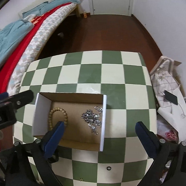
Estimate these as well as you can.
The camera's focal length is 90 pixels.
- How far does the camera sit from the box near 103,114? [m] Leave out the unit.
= 0.169
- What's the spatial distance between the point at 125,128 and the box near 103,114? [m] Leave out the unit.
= 0.100
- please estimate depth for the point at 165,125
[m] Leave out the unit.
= 0.444
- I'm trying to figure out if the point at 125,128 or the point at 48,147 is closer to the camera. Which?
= point at 48,147
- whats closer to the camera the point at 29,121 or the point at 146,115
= point at 146,115
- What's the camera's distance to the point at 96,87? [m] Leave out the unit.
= 0.270
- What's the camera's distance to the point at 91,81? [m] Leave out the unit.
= 0.280
